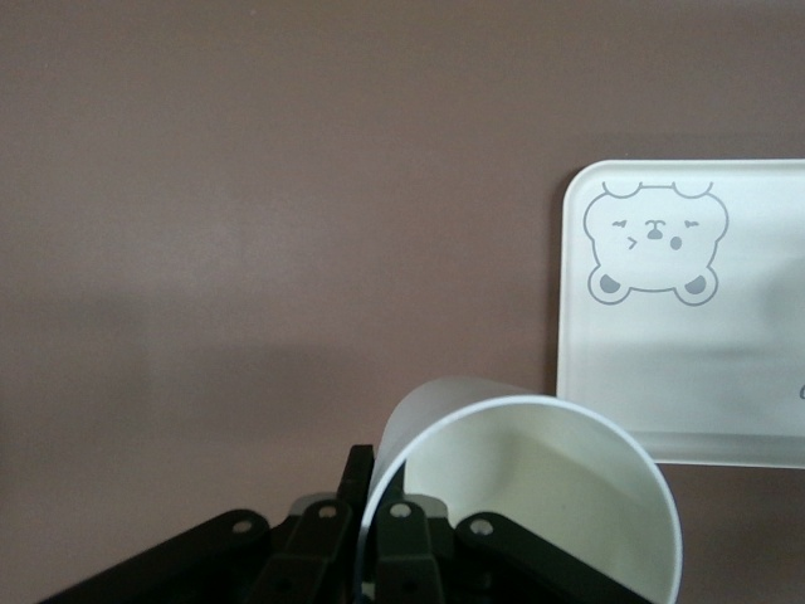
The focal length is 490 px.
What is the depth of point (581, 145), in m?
0.359
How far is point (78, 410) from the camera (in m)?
0.409
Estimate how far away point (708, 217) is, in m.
0.351
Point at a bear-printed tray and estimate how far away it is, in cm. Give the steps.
Location: (683, 301)
Opposite edges: (681, 161), (681, 462)
Size in pixels = 462 - 161 = 301 px
True size ≈ 22.2 cm
Depth = focal length × true size / size in pixels = 490 × 22.2 / 301 = 36.1 cm
